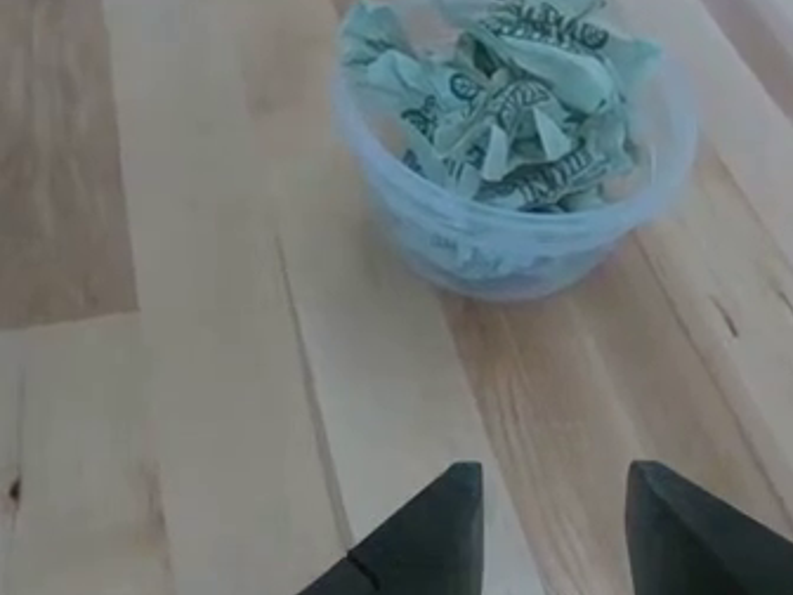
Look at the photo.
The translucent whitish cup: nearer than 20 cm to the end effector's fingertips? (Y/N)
Y
